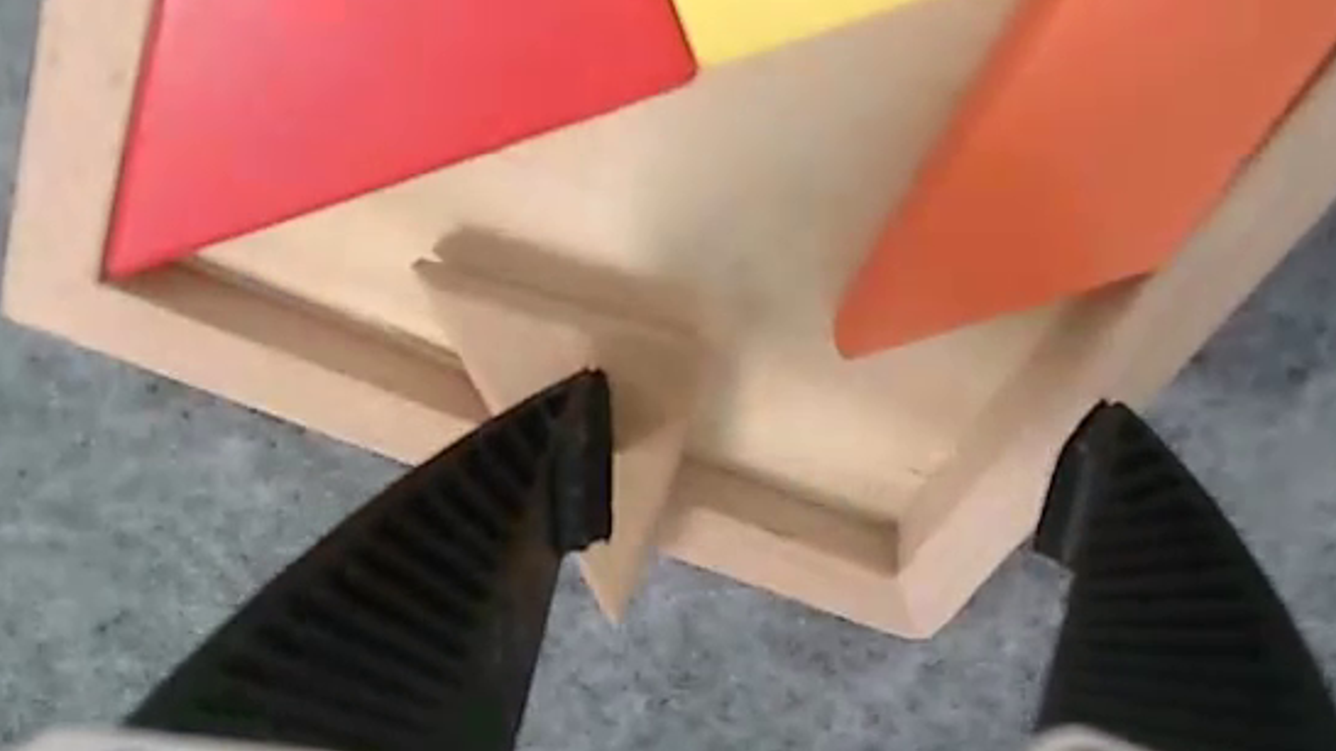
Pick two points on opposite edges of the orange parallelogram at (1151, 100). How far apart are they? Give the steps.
Physical size ≈ 2.8 cm
Edges: (1025, 0), (1236, 167)
Size in pixels = √((1236 − 1025)² + (167 − 0)²) = 269 px
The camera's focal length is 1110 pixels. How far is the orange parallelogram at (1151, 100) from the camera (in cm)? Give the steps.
Distance from the camera = focal length × physical size / size in pixels = 1110 × 2.8 / 269 = 11.6 cm
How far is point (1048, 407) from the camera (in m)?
0.129
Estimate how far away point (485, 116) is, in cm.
11.2
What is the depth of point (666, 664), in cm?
16.2
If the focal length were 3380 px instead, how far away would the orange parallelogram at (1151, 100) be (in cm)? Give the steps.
Distance from the camera = focal length × physical size / size in pixels = 3380 × 2.8 / 269 = 35.2 cm
